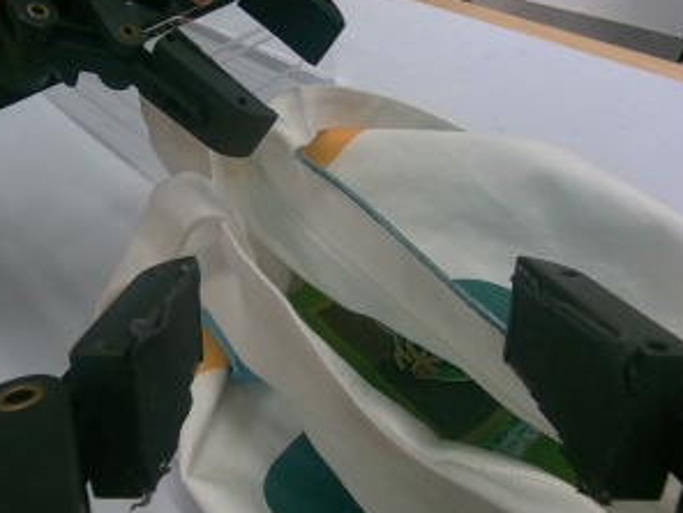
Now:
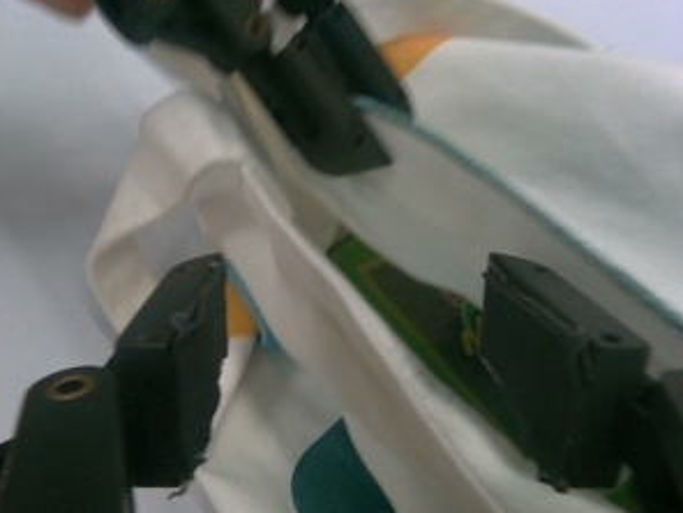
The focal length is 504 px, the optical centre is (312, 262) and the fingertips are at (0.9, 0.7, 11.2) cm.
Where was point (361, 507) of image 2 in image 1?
[326, 505]
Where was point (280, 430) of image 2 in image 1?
[254, 447]
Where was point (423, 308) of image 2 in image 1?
[363, 337]
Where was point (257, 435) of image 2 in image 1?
[234, 452]
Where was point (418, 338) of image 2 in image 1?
[359, 359]
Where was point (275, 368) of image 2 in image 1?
[247, 397]
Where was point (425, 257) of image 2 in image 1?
[358, 293]
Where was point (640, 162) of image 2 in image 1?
[510, 208]
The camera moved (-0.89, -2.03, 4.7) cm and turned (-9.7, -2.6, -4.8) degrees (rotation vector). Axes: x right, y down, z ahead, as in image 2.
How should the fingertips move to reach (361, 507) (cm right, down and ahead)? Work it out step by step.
Same point in image 1: (326, 505)
Lens distortion: small
With the camera's turn undone = (326, 505) rotated by (9.7, 2.6, 4.8) degrees = (332, 408)
Shift in y = 408 - 507 = -99 px
Pixels from centre = 408 - 262 = 146 px
Depth = (focal length * move down - pixels from centre * move ahead) / shift = (504 * (-2.03) - 146 * 4.7) / (-99) = (-1023.12 - 686.2) / (-99) = -1709.32 / (-99) = 17.3 cm
Right of the camera = (x - centre x) * depth / focal length = (361 - 312) * 17.3 / 504 = 1.7 cm
Down from the camera = (y - centre y) * depth / focal length = (507 - 262) * 17.3 / 504 = 8.4 cm
Offset = (right, down, depth) - fingertips = (1.7, 8.4, 17.3) - (0.9, 0.7, 11.2) = (0.8, 7.7, 6.1) cm
Between the fingers? no
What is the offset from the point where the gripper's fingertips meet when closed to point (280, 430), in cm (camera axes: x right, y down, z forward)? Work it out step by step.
Same point in image 1: (254, 447)
Lens distortion: small
With the camera's turn undone = (254, 447) rotated by (9.7, 2.6, 4.8) degrees = (268, 350)
Shift in y = 350 - 430 = -80 px
Pixels from centre = 350 - 262 = 88 px
Depth = (focal length * move down - pixels from centre * move ahead) / shift = (504 * (-2.03) - 88 * 4.7) / (-80) = (-1023.12 - 413.6) / (-80) = -1436.72 / (-80) = 18.0 cm
Right of the camera = (x - centre x) * depth / focal length = (280 - 312) * 18.0 / 504 = -1.1 cm
Down from the camera = (y - centre y) * depth / focal length = (430 - 262) * 18.0 / 504 = 6.0 cm
Offset = (right, down, depth) - fingertips = (-1.1, 6.0, 18.0) - (0.9, 0.7, 11.2) = (-2.0, 5.3, 6.8) cm
Between the fingers? no
